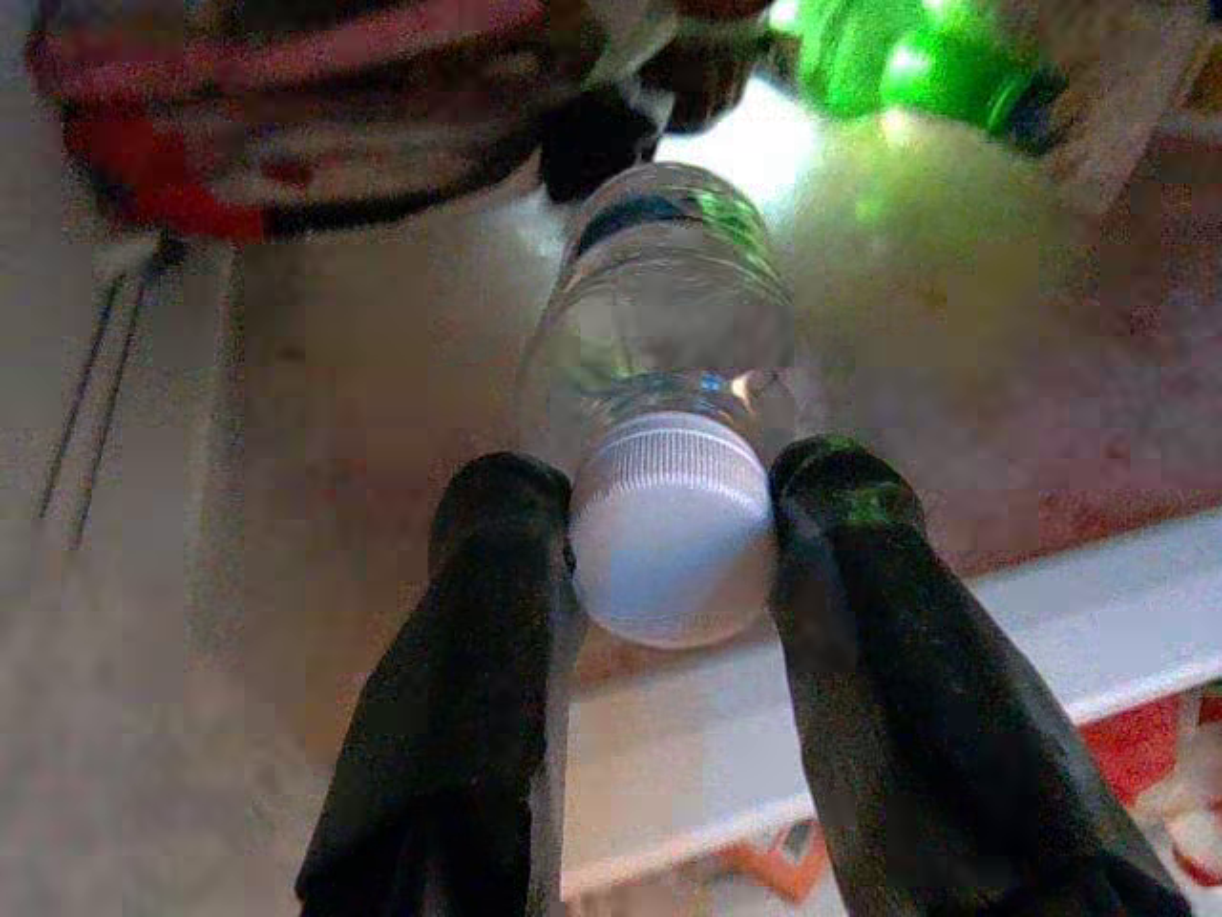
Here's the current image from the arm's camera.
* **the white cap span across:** 23 millimeters
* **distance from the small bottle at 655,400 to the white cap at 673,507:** 23 millimeters
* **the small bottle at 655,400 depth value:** 105 millimeters
